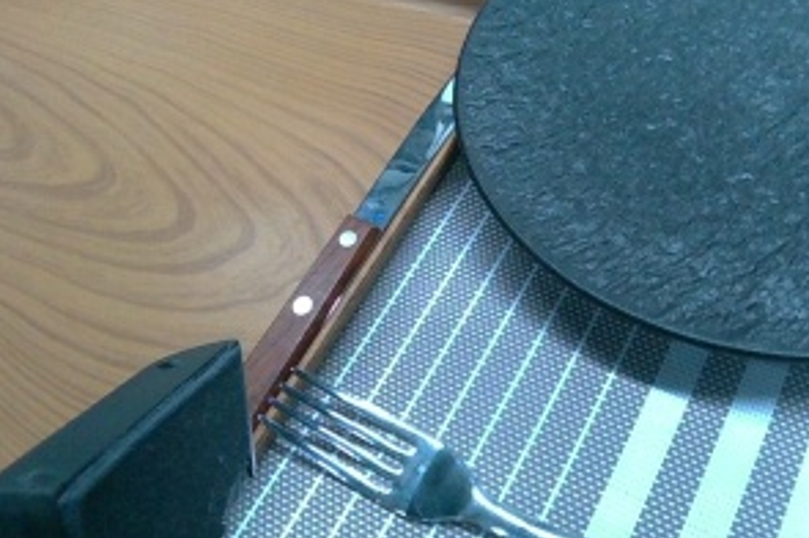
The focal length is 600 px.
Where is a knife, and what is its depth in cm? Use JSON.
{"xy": [324, 286], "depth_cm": 19.1}
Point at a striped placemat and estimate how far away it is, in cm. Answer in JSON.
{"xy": [733, 476], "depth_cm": 16.6}
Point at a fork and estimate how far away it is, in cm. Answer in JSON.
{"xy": [456, 489], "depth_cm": 17.0}
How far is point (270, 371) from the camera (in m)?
0.180
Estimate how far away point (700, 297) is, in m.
0.169
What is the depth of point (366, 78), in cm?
24.5
